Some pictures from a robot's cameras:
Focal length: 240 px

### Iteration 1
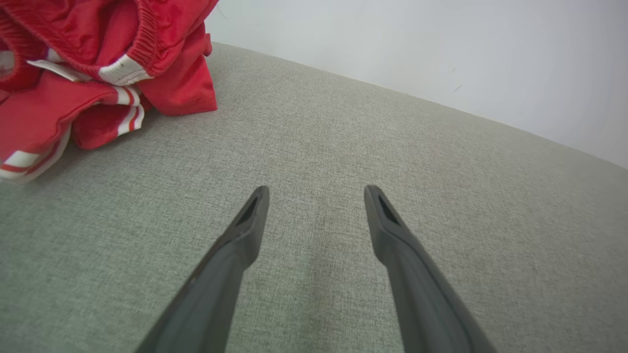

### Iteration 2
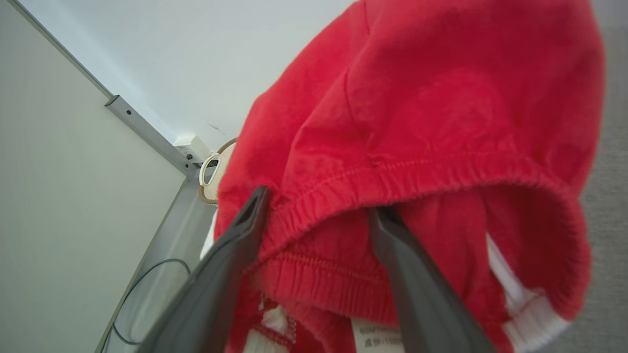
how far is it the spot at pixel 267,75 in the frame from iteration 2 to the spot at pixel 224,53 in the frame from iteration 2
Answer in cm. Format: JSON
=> {"result_cm": 9.2}
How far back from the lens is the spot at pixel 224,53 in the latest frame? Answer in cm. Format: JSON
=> {"result_cm": 46.5}
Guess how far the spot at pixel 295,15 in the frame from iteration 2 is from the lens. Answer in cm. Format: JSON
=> {"result_cm": 39.5}
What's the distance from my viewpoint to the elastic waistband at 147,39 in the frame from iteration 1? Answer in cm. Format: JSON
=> {"result_cm": 14.7}
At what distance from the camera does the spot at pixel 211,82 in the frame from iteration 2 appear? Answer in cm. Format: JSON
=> {"result_cm": 51.8}
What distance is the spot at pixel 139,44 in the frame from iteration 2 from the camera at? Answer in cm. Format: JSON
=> {"result_cm": 48.1}
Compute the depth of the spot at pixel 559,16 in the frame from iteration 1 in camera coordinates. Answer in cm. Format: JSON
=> {"result_cm": 44.4}
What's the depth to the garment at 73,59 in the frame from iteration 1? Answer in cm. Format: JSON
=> {"result_cm": 13.6}
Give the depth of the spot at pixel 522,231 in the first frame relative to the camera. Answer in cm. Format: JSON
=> {"result_cm": 20.5}
